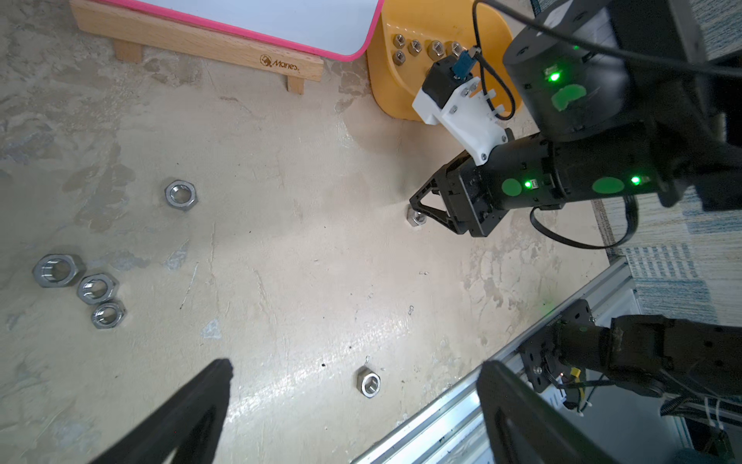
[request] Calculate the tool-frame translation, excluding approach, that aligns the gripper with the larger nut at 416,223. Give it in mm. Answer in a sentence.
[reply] Aligning the claw with the larger nut at 416,223 in gripper coordinates takes 75 mm to the right and 65 mm down.
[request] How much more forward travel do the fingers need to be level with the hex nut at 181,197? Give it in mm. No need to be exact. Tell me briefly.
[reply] 167 mm more.
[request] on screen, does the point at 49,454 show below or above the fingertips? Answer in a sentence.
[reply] The point at 49,454 appears below the fingertips in the image.
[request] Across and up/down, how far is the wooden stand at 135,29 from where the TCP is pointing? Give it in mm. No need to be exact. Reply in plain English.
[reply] 174 mm to the left and 124 mm up to line up with the wooden stand at 135,29.
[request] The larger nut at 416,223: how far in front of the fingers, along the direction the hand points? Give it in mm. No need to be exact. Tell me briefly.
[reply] The larger nut at 416,223: 246 mm.
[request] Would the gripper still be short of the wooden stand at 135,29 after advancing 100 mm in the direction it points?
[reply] yes
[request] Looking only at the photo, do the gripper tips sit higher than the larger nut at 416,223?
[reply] No.
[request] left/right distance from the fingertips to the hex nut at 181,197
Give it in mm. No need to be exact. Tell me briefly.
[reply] Just about 167 mm to the left.
